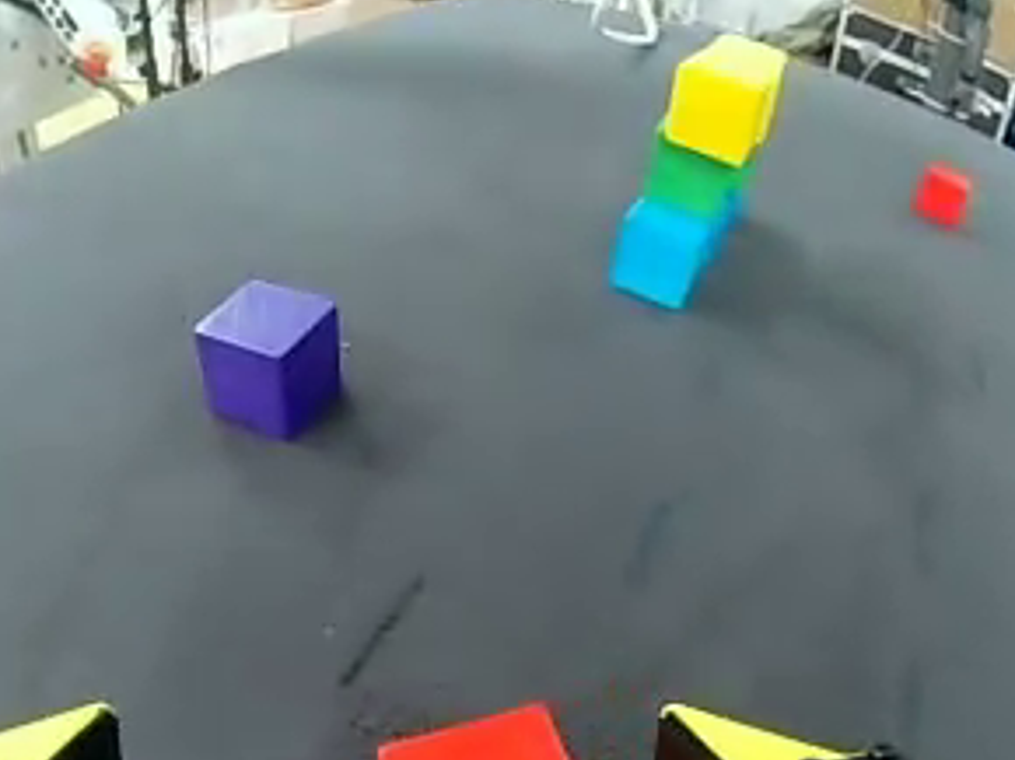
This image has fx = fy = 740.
Operator: Could the gripper sweep through the whole right half of the photo and hit the yellow cube at [729, 82]?
A) yes
B) no
Robot: A
Operator: If the image were flipped horizontally, which would be further left, the purple cube at [271, 341] or the yellow cube at [729, 82]?
A) the purple cube
B) the yellow cube
Robot: B
Operator: Were the purple cube at [271, 341] and the green cube at [691, 183] swapped, would the camera then see the purple cube at [271, 341] to the right or left of the green cube at [691, 183]?
A) right
B) left
Robot: A
